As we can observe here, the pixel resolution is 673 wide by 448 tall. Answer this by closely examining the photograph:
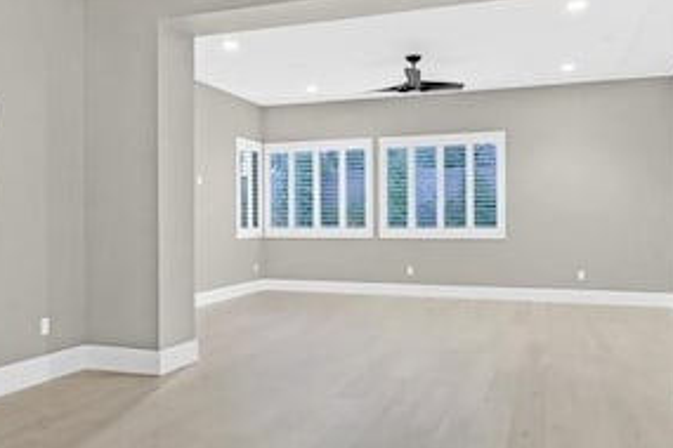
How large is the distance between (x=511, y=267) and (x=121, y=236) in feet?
20.4

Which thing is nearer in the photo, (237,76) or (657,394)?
(657,394)

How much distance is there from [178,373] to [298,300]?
436 cm

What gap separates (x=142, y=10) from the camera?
4.92 metres

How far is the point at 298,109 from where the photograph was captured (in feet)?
34.9

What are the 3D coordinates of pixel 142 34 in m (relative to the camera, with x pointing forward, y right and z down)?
(4.93, -1.48, -1.44)

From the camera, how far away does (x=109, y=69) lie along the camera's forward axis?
198 inches

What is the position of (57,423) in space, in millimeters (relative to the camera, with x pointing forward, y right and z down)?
(3783, -1624, 1155)

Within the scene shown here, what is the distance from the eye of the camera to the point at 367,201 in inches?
408

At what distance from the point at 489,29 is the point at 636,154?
371 centimetres

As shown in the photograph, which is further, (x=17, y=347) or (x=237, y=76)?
(x=237, y=76)

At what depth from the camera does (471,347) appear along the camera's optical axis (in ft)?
19.9

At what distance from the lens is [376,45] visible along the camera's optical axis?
703 centimetres

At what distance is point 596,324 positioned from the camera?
7458 millimetres

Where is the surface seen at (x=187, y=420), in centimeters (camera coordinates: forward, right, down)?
(385, -88, 115)

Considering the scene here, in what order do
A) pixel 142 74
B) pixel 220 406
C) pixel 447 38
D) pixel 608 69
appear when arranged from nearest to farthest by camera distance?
pixel 220 406
pixel 142 74
pixel 447 38
pixel 608 69

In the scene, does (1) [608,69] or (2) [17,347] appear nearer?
(2) [17,347]

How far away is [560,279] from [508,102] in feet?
8.57

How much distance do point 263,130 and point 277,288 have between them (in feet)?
8.55

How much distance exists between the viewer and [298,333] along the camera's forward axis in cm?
675

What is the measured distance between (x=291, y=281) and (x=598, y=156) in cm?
494

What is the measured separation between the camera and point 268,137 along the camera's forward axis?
1086cm

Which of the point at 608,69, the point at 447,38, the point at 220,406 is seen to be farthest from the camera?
the point at 608,69
